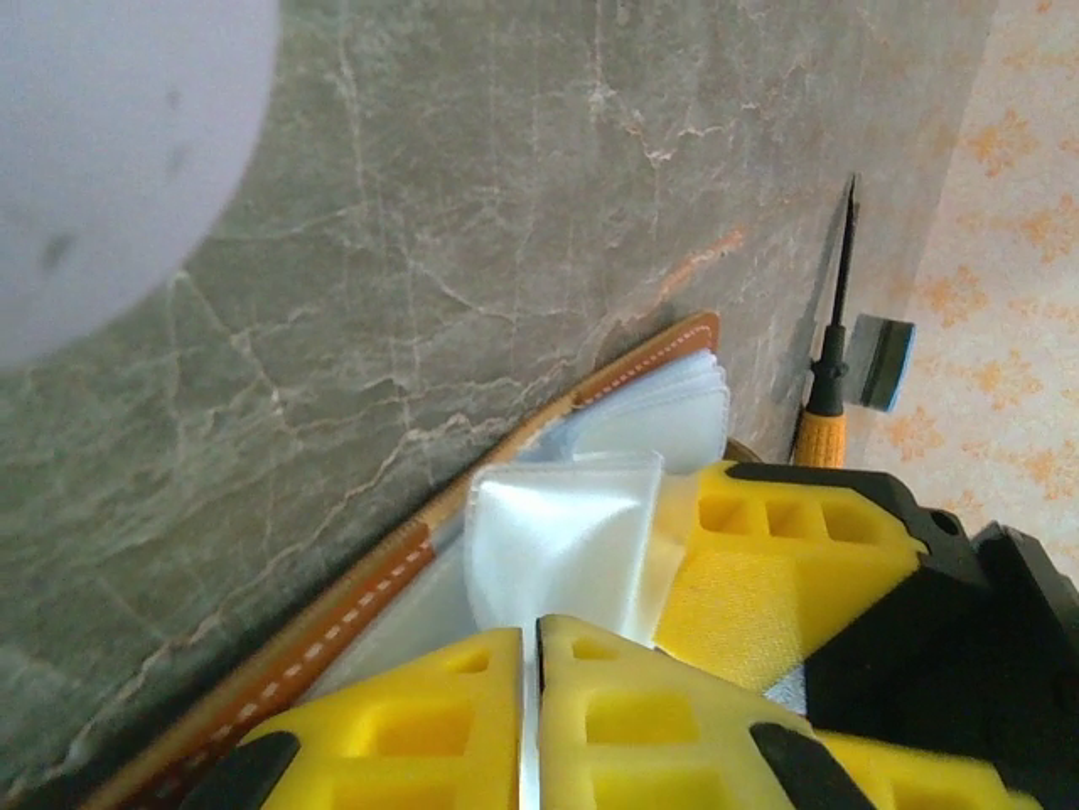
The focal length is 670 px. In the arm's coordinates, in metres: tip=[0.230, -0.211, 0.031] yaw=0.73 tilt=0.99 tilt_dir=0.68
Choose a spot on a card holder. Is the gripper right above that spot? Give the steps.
Card holder: pixel (338, 621)
Where the gripper would land: (455, 608)
Gap right in the image ≈ -0.019 m
Gap up in the image ≈ 0.013 m
Image right, in the arm's axes = (cos(yaw), sin(yaw)) = (cos(0.73), sin(0.73)) = (0.745, 0.667)
Image up, in the arm's axes = (-sin(yaw), cos(yaw)) = (-0.667, 0.745)
Move = gap right × image right + gap up × image up = -0.019 × (0.745, 0.667) + 0.013 × (-0.667, 0.745) = (-0.023, -0.003) m
Goal = tip + move = (0.230, -0.211) + (-0.023, -0.003) = (0.207, -0.214) m
Length of the move = √((-0.023)² + (-0.003)²) = 0.023 m
Lined up (within 0.02 m)? 0.023 ≥ 0.02, so no
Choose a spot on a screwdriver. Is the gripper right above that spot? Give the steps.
Screwdriver: pixel (823, 405)
Where the gripper would land: (455, 608)
Gap right in the image ≈ 0.243 m
Gap up in the image ≈ -0.074 m, ignoring height (the point only appears above the landing spot because of the viewpoint)
Image right, in the arm's axes = (cos(yaw), sin(yaw)) = (cos(0.73), sin(0.73)) = (0.745, 0.667)
Image up, in the arm's axes = (-sin(yaw), cos(yaw)) = (-0.667, 0.745)
Move = gap right × image right + gap up × image up = 0.243 × (0.745, 0.667) + (-0.074) × (-0.667, 0.745) = (0.230, 0.107) m
Goal = tip + move = (0.230, -0.211) + (0.230, 0.107) = (0.460, -0.104) m
Length of the move = √(0.230² + 0.107²) = 0.254 m
Lined up (within 0.02 m)? 0.254 ≥ 0.02, so no
